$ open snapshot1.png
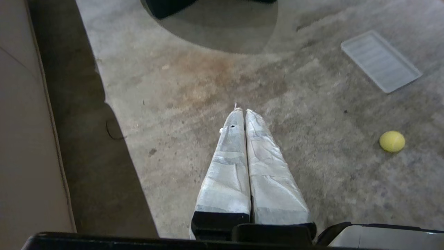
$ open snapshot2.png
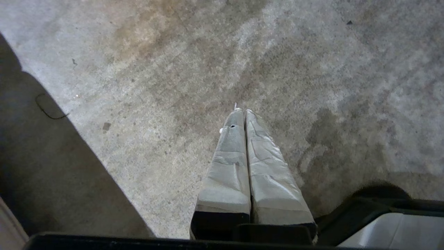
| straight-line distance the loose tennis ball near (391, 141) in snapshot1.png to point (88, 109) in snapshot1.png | 1.020 meters |
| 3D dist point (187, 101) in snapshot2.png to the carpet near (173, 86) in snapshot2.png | 0.053 meters |
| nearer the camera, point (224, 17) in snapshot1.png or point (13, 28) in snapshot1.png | point (13, 28) in snapshot1.png |
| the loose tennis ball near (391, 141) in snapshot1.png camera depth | 0.691 meters |
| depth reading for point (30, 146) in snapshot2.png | 0.593 meters |
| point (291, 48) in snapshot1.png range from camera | 0.917 meters |
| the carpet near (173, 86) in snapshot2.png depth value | 0.580 meters |
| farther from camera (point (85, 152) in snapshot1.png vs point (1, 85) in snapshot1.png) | point (85, 152) in snapshot1.png |
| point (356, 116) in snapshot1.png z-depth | 0.785 meters |
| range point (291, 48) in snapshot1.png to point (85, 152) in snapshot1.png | 0.858 meters |
